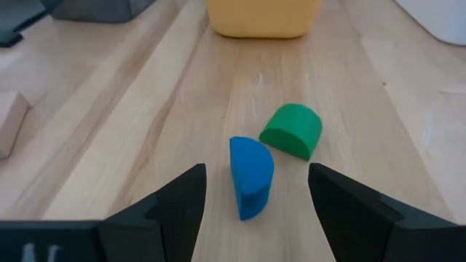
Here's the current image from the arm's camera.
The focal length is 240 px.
<question>which direction does the plain tan block at pixel 13,102 need to be dragged to reach the green block at pixel 292,132, right or left?</question>
<answer>right</answer>
<question>Is the plain tan block at pixel 13,102 on the right-hand or left-hand side of the blue block at pixel 251,161 in this picture?</question>
<answer>left</answer>
<question>in terms of distance from the camera, is the plain tan block at pixel 13,102 farther or closer than the blue block at pixel 251,161?</question>
<answer>farther</answer>
